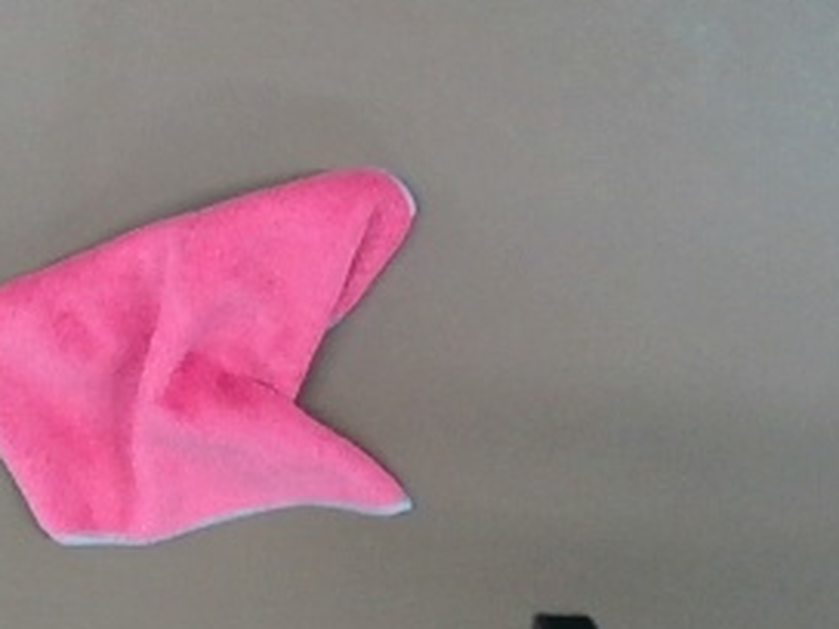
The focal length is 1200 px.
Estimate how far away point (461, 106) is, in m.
0.57
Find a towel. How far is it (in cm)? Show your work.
Pixel: (134, 368)
Edges: (182, 218), (218, 521)
Apparent span = √((218 − 182)² + (521 − 218)²) = 305 px
Actual span ≈ 15.0 cm
Depth = focal length × actual span ÷ apparent span = 1200 × 15.0 ÷ 305 = 59.0 cm
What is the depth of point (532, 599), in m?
0.59
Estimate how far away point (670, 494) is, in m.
0.59
